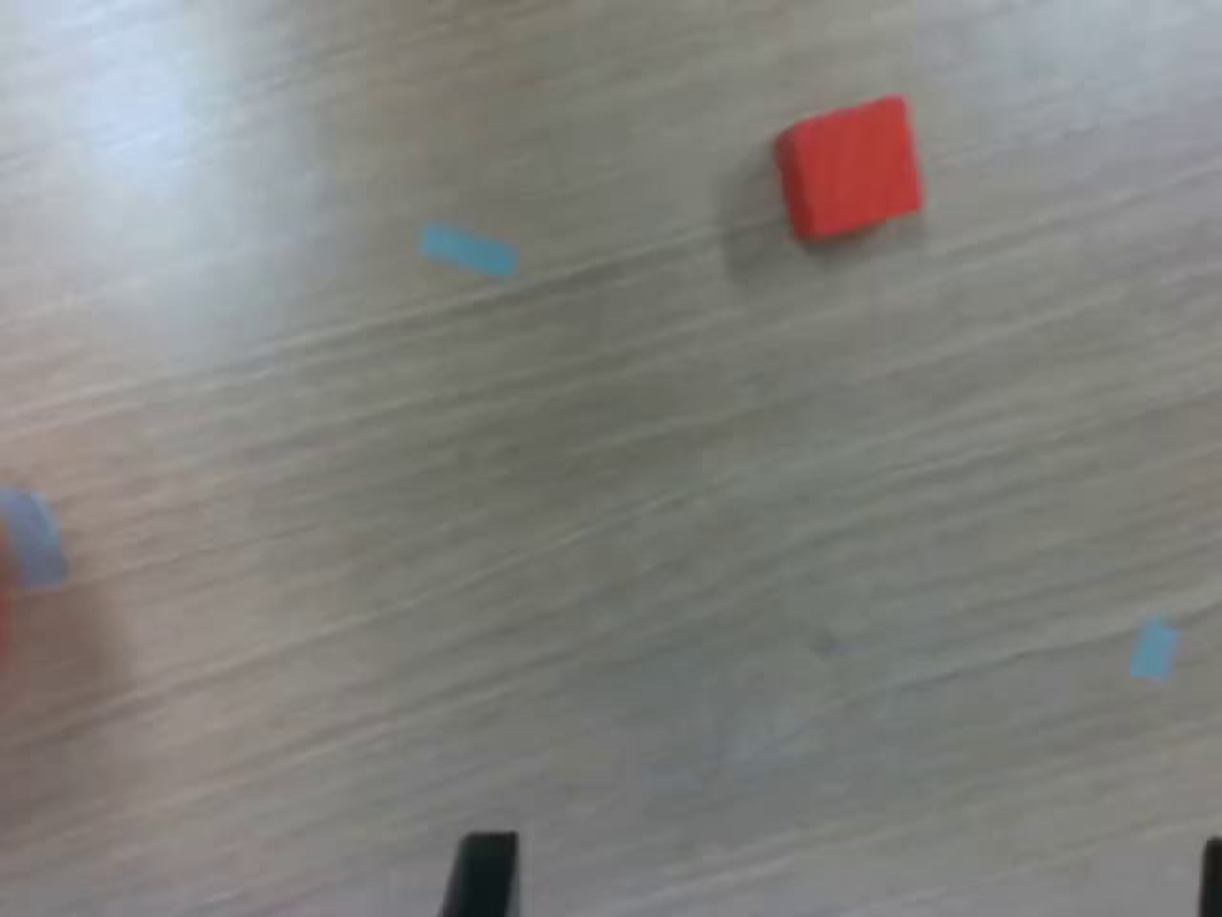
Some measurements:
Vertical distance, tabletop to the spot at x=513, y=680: 0 millimetres
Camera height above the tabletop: 291 millimetres
